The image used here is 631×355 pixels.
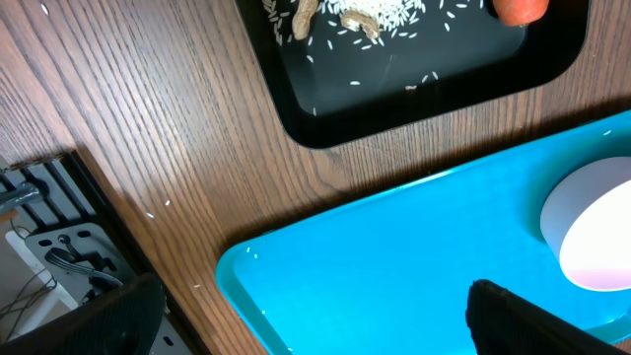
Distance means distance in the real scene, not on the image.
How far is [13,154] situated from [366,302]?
1.131 ft

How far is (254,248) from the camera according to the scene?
304 millimetres

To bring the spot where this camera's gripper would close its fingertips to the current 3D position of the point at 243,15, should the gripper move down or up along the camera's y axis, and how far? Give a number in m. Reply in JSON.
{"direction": "up", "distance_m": 0.130}

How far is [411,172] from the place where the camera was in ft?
0.895

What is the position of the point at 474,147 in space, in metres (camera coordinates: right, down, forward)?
(0.130, -0.026, 0.263)

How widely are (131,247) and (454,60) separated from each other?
0.320 metres

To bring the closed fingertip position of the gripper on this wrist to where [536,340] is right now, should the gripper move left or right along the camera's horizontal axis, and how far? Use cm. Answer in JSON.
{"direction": "right", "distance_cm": 4.8}

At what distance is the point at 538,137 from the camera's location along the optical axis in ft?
0.856

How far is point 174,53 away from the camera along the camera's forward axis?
0.729 ft

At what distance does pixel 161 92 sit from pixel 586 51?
311 millimetres

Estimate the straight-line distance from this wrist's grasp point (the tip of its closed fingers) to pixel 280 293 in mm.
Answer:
256

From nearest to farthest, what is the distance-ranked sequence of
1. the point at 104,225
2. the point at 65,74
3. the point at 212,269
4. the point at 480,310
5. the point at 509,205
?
1. the point at 480,310
2. the point at 65,74
3. the point at 104,225
4. the point at 509,205
5. the point at 212,269

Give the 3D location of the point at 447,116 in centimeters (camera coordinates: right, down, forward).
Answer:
(10.2, -4.8, 25.0)

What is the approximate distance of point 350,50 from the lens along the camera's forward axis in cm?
22.1

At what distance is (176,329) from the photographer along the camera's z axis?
32.6 centimetres

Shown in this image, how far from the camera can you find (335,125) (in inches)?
9.42

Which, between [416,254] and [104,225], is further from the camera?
[416,254]

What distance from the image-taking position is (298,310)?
1.139 feet

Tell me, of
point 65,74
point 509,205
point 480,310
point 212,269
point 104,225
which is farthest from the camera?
point 212,269

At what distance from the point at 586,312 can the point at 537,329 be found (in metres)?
0.411

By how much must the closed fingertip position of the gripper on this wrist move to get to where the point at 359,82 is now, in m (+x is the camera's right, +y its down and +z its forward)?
(0.032, -0.103, 0.136)

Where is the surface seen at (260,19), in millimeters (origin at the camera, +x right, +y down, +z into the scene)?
(-36, -103, 206)

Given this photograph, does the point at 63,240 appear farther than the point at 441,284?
No

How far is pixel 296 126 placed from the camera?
23.0 cm

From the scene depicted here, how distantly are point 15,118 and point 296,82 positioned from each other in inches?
8.46

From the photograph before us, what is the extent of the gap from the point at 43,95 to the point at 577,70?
1.295 feet

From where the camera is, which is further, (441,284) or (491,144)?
(441,284)
